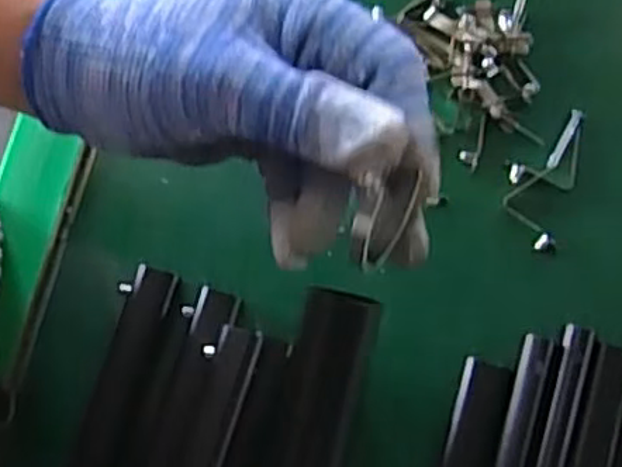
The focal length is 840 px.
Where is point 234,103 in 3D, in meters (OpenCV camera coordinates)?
(-0.023, -0.040, 0.255)

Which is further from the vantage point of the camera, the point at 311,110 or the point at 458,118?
the point at 458,118

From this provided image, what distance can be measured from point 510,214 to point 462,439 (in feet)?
0.40

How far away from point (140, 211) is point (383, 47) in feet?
1.30

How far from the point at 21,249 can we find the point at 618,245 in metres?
0.32

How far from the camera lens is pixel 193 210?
2.066ft

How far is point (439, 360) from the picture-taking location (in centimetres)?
43.2

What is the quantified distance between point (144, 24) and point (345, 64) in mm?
65

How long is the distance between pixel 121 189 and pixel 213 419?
261 millimetres

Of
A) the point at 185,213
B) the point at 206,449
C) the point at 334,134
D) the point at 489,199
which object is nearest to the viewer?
the point at 334,134

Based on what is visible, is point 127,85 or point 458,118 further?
point 458,118

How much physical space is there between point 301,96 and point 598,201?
0.849ft

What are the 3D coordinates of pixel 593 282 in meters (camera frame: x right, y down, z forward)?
(0.148, 0.026, 0.446)

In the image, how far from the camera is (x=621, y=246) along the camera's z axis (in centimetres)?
44.7

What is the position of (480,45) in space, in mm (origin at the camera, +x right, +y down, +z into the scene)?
(93, -103, 464)

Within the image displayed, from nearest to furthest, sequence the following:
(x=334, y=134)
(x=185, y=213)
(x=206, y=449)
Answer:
(x=334, y=134) < (x=206, y=449) < (x=185, y=213)

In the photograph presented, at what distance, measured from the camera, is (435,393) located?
431mm

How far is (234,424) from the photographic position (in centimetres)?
41.4

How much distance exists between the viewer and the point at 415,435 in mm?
430

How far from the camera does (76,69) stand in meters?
0.27

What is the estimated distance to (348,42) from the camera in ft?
0.88

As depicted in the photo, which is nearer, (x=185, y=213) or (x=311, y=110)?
(x=311, y=110)

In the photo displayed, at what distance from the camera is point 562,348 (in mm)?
416
